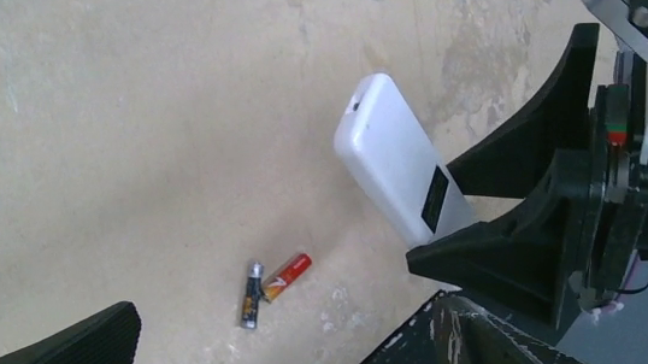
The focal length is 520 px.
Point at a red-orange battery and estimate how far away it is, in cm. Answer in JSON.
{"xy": [275, 285], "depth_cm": 34.5}
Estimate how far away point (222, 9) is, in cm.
35.6
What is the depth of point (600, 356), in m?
0.536
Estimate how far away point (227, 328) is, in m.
0.333
